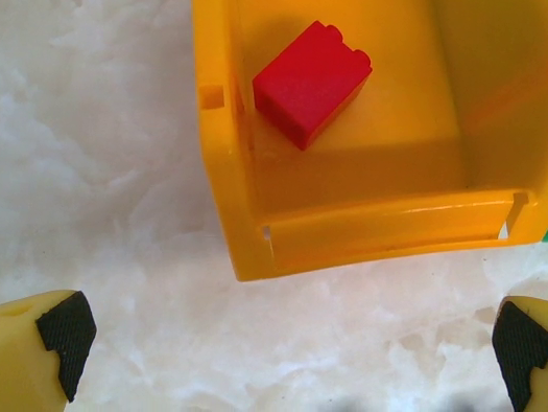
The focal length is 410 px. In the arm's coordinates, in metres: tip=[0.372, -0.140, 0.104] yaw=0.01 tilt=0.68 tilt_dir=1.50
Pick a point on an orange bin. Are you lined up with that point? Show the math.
Orange bin: pixel (458, 151)
Spot straight below the gripper: (277, 286)
Gap right in the image ≈ 0.085 m
Gap up in the image ≈ 0.062 m
Image right, in the arm's axes = (cos(yaw), sin(yaw)) = (cos(0.01), sin(0.01)) = (1.000, 0.010)
Image up, in the arm's axes = (-sin(yaw), cos(yaw)) = (-0.010, 1.000)
Move = gap right · image right + gap up · image up = 0.085 · (1.000, 0.010) + 0.062 · (-0.010, 1.000) = (0.084, 0.063) m
New position = tip + move = (0.372, -0.140) + (0.084, 0.063) = (0.456, -0.077) m
Distance to move = √(0.084² + 0.063²) = 0.105 m
Lined up (within 0.02 m)? 0.105 ≥ 0.02, so no
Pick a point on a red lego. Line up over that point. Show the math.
Red lego: pixel (308, 85)
Spot straight below the gripper: (277, 286)
Gap right in the image ≈ 0.011 m
Gap up in the image ≈ 0.080 m
Image right, in the arm's axes = (cos(yaw), sin(yaw)) = (cos(0.01), sin(0.01)) = (1.000, 0.010)
Image up, in the arm's axes = (-sin(yaw), cos(yaw)) = (-0.010, 1.000)
Move = gap right · image right + gap up · image up = 0.011 · (1.000, 0.010) + 0.080 · (-0.010, 1.000) = (0.010, 0.080) m
New position = tip + move = (0.372, -0.140) + (0.010, 0.080) = (0.382, -0.060) m
Distance to move = √(0.010² + 0.080²) = 0.081 m
Lined up to begin with (within 0.02 m)? 0.081 ≥ 0.02, so no
